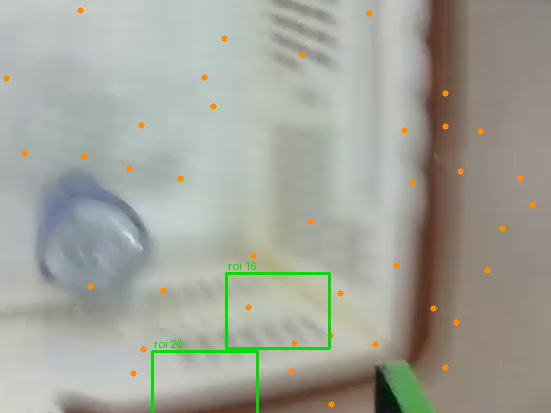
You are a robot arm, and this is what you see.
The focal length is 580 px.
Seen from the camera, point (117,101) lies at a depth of 374 millimetres.
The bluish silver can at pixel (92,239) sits 262 millimetres from the camera.
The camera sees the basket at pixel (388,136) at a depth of 261 millimetres.
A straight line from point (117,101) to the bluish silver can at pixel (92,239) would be 143 millimetres long.
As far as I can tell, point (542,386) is 638 millimetres from the camera.
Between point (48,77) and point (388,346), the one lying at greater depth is point (48,77).
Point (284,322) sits 306 millimetres from the camera.
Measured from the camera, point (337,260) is 308 millimetres away.
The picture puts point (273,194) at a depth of 381 millimetres.
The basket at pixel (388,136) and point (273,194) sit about 134 millimetres from each other.
